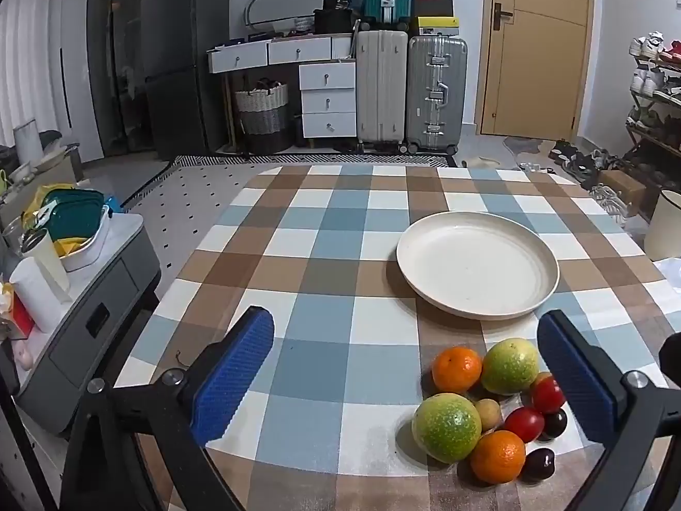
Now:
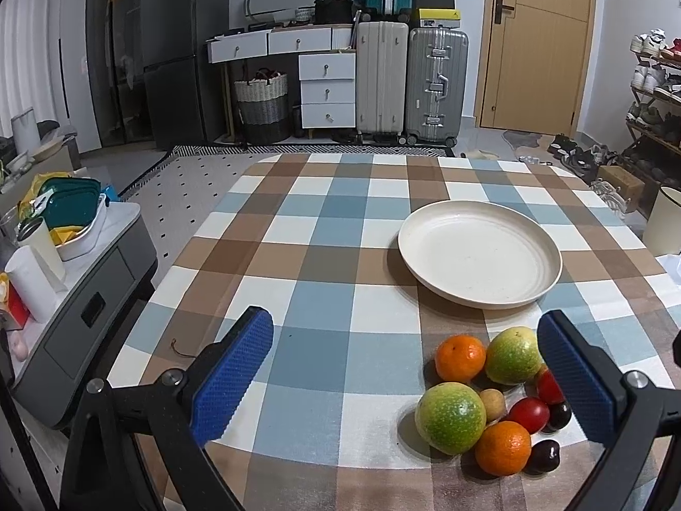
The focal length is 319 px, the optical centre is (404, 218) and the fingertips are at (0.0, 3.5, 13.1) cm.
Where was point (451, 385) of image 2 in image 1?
[447, 395]
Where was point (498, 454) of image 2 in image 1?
[492, 463]
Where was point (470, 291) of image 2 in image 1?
[467, 302]
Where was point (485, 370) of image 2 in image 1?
[480, 381]
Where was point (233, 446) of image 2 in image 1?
[236, 454]
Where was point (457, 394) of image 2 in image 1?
[452, 404]
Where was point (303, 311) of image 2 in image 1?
[304, 324]
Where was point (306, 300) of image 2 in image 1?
[306, 313]
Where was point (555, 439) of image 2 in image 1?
[550, 448]
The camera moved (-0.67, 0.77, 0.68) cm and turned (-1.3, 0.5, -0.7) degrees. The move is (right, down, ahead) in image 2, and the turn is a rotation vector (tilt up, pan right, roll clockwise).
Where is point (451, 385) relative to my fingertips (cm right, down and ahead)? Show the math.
Match in image 1: (447, 395)
Lens distortion: too large to triangulate
Estimated depth ≈ 21.6 cm
Right of the camera ≈ 3.6 cm
Down from the camera ≈ 12.6 cm
Offset = (right, down, depth) − fingertips = (3.6, 12.6, 21.6) − (0.0, 3.5, 13.1) = (3.6, 9.1, 8.5) cm
Would the fingertips close on that exact spot? no
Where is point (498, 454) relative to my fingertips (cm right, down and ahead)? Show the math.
Match in image 1: (492, 463)
Lens distortion: too large to triangulate
Estimated depth ≈ 17.8 cm
Right of the camera ≈ 6.8 cm
Down from the camera ≈ 17.3 cm
Offset = (right, down, depth) − fingertips = (6.8, 17.3, 17.8) − (0.0, 3.5, 13.1) = (6.8, 13.8, 4.7) cm
Would the fingertips close on that exact spot? no
